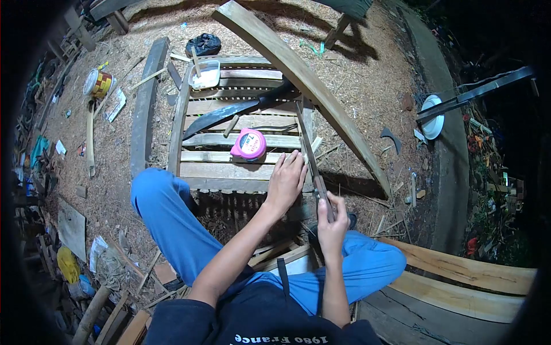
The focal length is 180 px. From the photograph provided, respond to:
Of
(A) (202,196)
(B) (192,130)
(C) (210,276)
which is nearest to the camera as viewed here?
(C) (210,276)

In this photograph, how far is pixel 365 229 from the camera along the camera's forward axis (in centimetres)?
92.2

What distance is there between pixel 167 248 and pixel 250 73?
52.8 centimetres

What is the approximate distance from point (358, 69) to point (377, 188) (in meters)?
0.875

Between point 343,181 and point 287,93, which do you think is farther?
point 343,181

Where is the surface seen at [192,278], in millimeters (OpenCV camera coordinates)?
(-213, 237, 329)

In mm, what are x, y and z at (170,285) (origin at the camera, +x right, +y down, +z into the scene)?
(-570, 554, 645)

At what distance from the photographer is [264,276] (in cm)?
46.3

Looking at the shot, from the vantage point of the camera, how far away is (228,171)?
447 mm

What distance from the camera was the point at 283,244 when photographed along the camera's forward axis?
2.474 feet

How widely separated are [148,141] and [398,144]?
60.69 inches

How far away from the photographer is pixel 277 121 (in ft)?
1.561

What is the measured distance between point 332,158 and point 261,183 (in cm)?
59.4

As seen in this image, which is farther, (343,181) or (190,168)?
(343,181)

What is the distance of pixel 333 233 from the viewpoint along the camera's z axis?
0.349 m

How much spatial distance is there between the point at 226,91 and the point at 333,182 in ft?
2.205

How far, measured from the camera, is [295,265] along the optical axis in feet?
1.999

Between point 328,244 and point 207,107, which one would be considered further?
point 207,107

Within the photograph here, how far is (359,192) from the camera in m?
0.940

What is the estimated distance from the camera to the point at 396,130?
104.8 centimetres

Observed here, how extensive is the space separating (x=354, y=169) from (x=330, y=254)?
71.1cm

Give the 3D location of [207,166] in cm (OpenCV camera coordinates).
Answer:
(-19.6, -2.8, 43.5)

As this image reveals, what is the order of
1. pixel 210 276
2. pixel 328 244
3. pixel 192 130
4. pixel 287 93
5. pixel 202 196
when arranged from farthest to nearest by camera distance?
pixel 202 196, pixel 287 93, pixel 192 130, pixel 328 244, pixel 210 276
